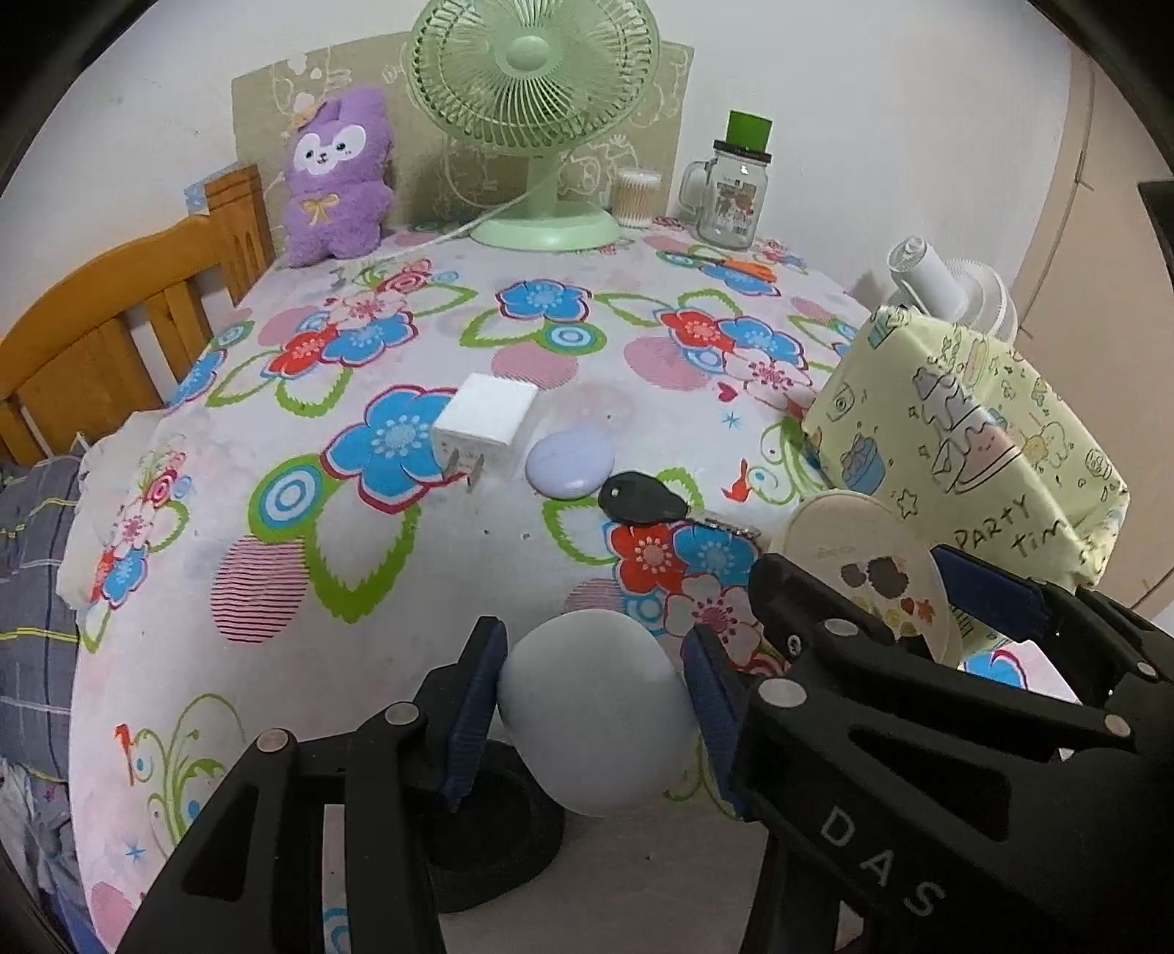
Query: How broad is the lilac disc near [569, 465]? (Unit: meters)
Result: 0.043
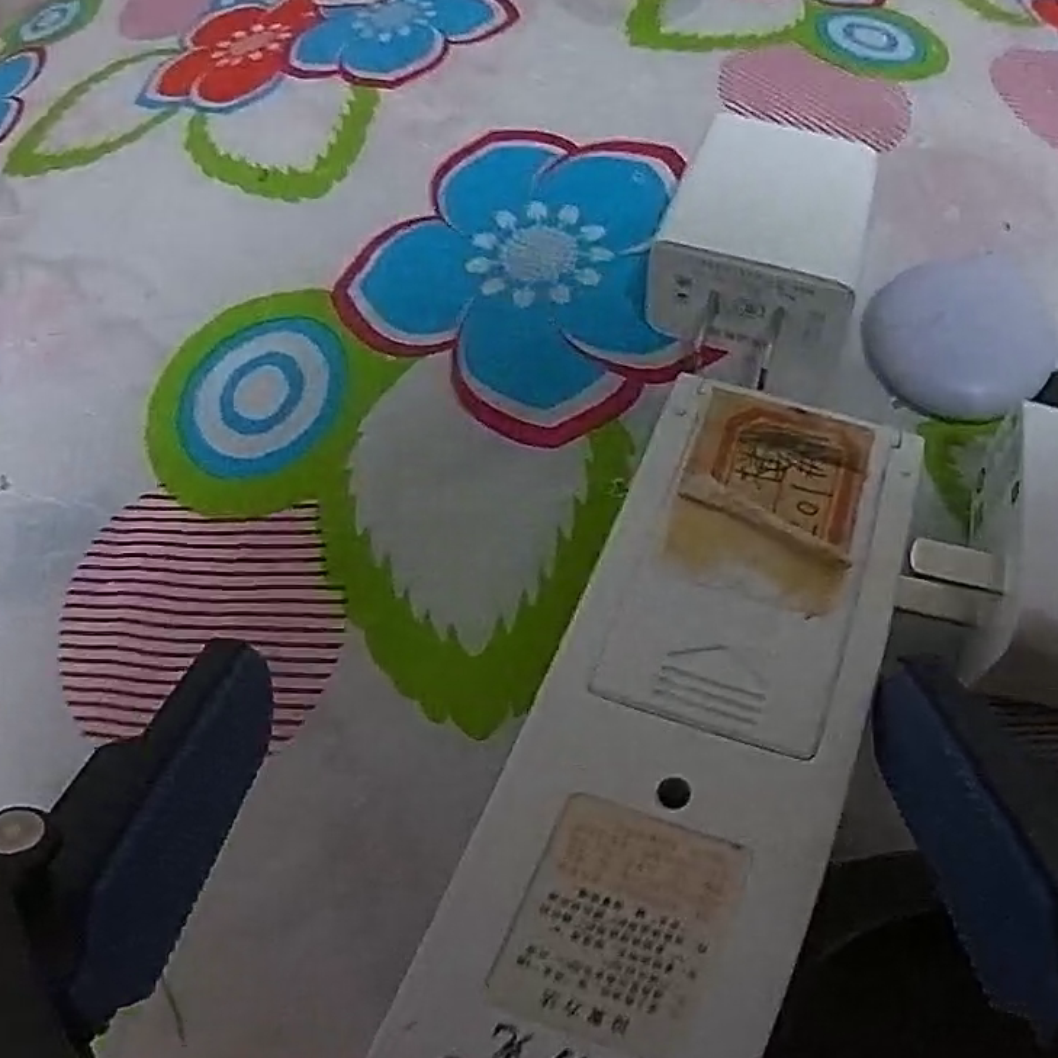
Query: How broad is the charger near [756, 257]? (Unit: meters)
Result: 0.038
